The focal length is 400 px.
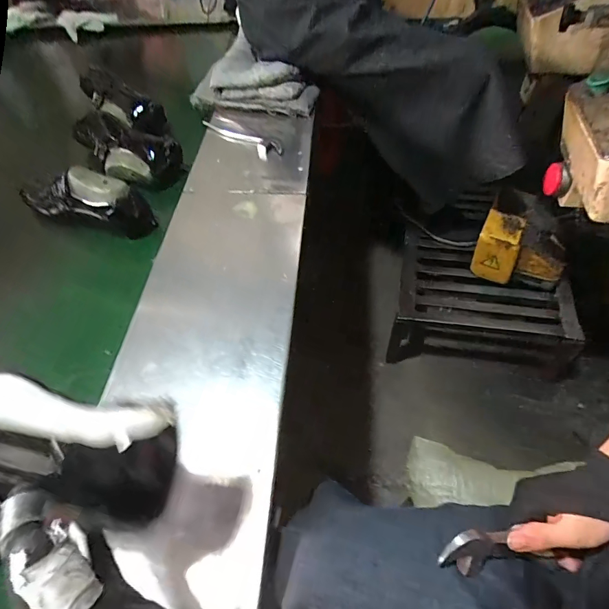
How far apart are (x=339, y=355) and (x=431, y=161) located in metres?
0.663

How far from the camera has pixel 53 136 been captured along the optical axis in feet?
4.528

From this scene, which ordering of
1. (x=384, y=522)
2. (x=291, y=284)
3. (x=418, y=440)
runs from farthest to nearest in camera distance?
(x=418, y=440), (x=291, y=284), (x=384, y=522)

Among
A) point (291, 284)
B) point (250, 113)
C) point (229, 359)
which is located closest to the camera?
point (229, 359)

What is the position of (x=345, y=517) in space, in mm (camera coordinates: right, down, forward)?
(43, 222, 415)

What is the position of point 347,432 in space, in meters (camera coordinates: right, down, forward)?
(0.127, 0.377, 1.177)

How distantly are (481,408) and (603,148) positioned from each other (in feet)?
2.690

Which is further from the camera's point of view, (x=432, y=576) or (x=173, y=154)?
(x=173, y=154)

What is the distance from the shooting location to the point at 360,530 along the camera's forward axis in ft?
1.324

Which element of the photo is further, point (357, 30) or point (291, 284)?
point (357, 30)

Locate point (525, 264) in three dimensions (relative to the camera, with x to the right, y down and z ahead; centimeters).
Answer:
(58.5, -10.5, 105.3)

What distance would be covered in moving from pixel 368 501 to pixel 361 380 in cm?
34.4

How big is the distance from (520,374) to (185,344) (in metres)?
1.092

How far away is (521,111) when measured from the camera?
115.5cm

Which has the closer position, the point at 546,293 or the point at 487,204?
the point at 546,293

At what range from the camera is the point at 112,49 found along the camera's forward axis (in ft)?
4.038

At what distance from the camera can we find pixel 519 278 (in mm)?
1082

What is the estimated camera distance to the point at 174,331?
53.0 centimetres

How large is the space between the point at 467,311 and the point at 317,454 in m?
0.571

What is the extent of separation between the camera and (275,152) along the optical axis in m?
0.759

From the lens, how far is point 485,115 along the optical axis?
1.089 m

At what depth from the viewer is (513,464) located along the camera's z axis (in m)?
1.141

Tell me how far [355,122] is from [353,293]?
1.687 ft
